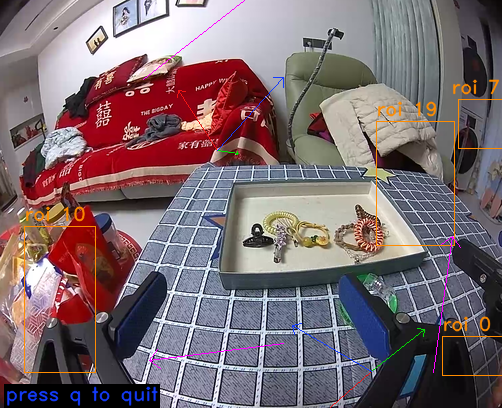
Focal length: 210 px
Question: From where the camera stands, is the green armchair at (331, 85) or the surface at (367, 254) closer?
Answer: The surface at (367, 254).

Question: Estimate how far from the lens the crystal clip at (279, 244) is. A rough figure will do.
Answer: 11 inches.

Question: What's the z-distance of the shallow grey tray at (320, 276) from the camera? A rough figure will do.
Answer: 9 inches.

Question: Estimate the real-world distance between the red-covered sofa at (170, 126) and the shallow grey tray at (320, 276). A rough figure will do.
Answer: 55 inches.

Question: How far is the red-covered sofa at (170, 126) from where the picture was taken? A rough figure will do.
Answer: 51 inches.

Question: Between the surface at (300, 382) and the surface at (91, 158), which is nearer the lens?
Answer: The surface at (300, 382).

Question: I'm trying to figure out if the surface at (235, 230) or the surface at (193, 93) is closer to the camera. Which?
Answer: The surface at (235, 230).

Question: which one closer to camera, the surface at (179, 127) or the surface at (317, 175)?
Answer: The surface at (317, 175).

